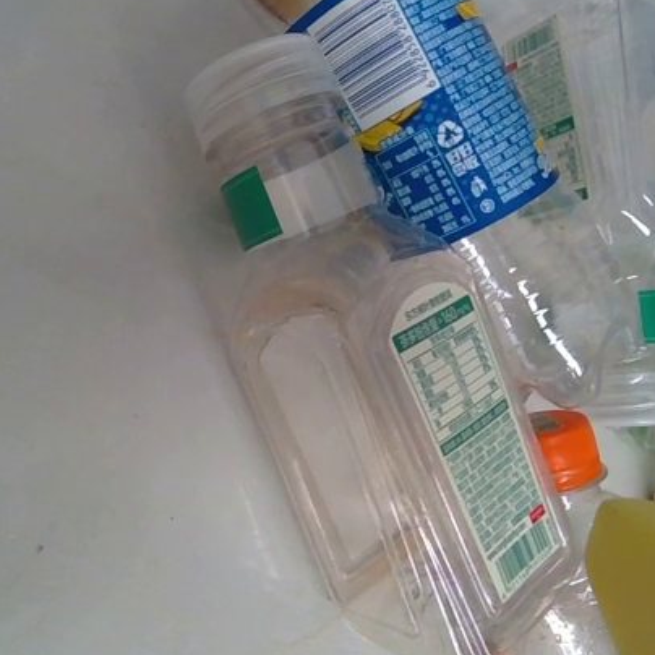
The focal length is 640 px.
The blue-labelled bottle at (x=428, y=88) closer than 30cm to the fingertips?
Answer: yes
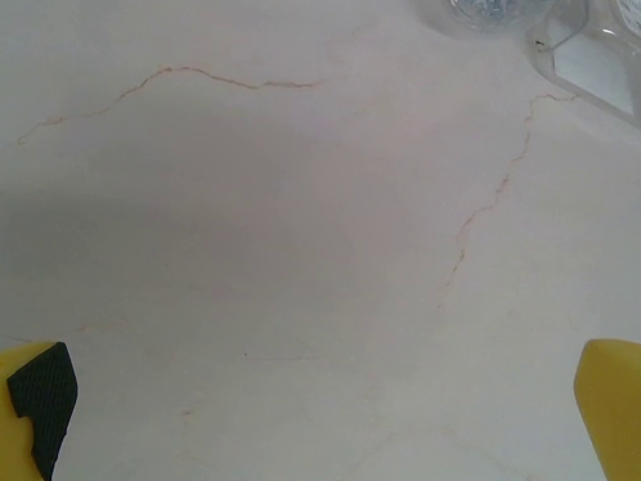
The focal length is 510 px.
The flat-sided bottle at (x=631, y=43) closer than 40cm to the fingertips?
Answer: yes
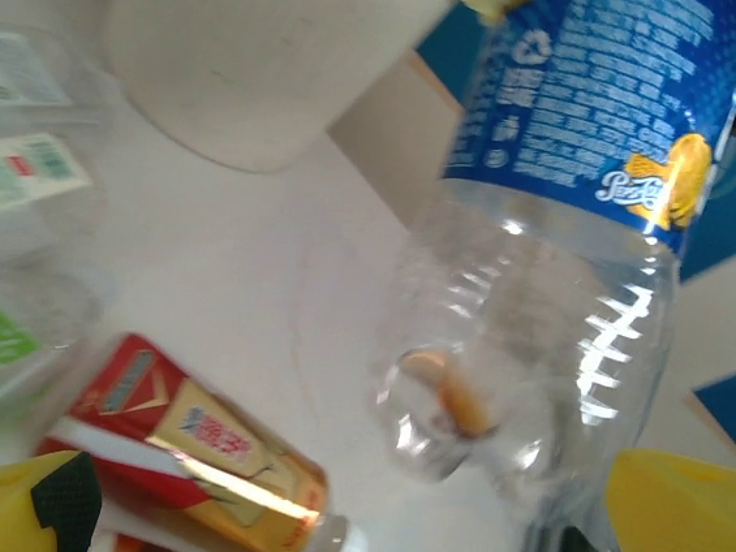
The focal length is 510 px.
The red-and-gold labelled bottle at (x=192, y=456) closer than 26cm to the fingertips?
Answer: yes
